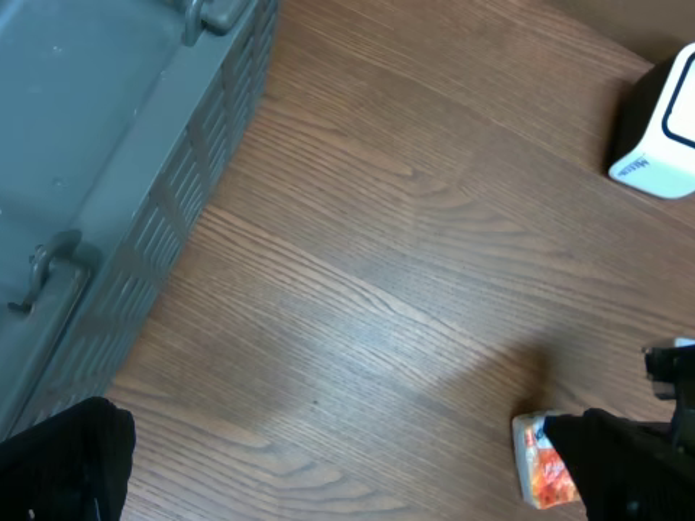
- the spot at pixel (45, 193) observed depth (centimetres): 39.2
- distance between the pack at (537, 462) and the scanner at (688, 117) (centimetres): 34.7
- the scanner at (688, 117) depth value (centimetres): 43.6
- the pack at (537, 462) depth (centimetres): 40.0
- spatial distance the spot at pixel (333, 497) to the spot at pixel (521, 359) (centimetres): 21.4
